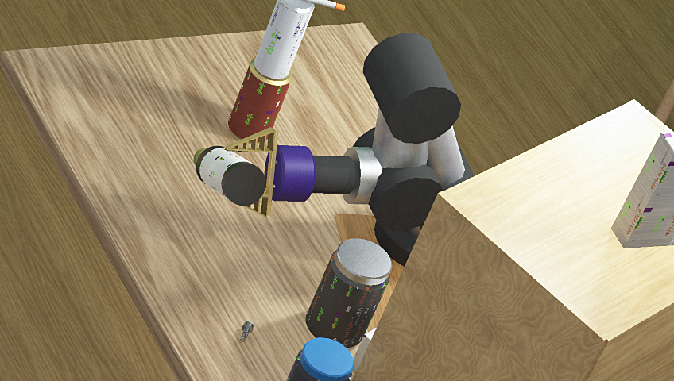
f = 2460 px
Operator: distance from camera to the can at pixel (x=257, y=103)? Answer in a sentence.
Robot: From the viewpoint of this photo, the can at pixel (x=257, y=103) is 3.6 m away.
Operator: Estimate the distance between the camera and the surface at (x=372, y=97). Answer in a sentence.
Robot: The range from the camera to the surface at (x=372, y=97) is 3.8 m.
Operator: Between the surface at (x=203, y=49) and the bottle at pixel (x=230, y=175), how far is it? Reply in plain English.
Robot: Straight-line distance, the bottle at pixel (x=230, y=175) to the surface at (x=203, y=49): 0.6 m.
